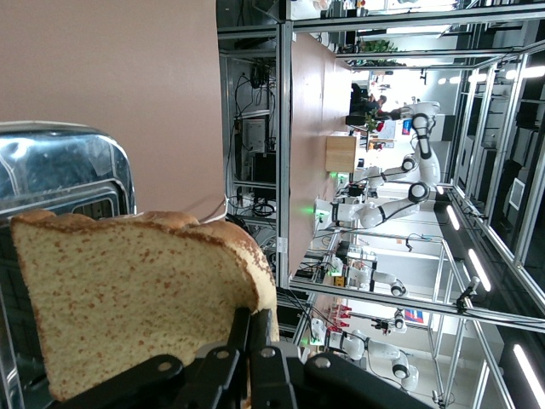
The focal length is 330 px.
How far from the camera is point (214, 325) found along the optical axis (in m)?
0.164

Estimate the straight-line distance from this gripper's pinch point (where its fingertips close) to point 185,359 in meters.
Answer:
0.043

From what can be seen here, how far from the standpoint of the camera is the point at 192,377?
109 millimetres

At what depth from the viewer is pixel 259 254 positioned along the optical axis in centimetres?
16.0

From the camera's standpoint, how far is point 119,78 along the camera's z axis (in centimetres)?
48.7

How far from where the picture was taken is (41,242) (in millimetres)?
172

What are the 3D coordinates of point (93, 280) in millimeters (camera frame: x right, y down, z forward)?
(-96, 40, 173)

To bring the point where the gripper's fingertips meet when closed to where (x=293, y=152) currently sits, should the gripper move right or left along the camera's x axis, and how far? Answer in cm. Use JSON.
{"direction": "right", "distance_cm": 9.6}

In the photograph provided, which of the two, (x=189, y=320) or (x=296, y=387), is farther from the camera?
(x=189, y=320)

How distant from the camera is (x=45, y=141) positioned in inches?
8.17

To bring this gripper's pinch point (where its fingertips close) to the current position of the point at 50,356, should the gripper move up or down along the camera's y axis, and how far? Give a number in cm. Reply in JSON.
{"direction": "down", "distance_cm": 2.6}

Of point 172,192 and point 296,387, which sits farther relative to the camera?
point 172,192

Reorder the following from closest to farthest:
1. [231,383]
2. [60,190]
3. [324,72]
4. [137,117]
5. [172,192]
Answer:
1. [231,383]
2. [60,190]
3. [137,117]
4. [172,192]
5. [324,72]

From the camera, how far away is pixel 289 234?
5.252 ft

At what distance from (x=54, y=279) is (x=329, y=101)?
2.309m

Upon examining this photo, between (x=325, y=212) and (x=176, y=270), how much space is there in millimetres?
1993

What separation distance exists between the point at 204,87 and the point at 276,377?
70.7cm

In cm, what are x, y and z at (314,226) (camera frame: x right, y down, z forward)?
(26.3, 13.3, 216.6)

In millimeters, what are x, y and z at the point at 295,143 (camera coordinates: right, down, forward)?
(99, -290, 1538)

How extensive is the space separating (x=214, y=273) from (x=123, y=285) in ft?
0.173

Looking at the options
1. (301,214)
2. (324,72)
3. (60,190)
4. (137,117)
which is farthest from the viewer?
(324,72)

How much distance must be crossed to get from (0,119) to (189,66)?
15.03 inches

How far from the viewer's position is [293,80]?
4.585 feet

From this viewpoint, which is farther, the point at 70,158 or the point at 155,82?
the point at 155,82

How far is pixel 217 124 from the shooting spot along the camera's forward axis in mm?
786

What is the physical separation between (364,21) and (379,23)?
0.056 metres

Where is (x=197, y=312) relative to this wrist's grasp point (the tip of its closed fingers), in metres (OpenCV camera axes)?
(-0.028, -0.006, 0.001)
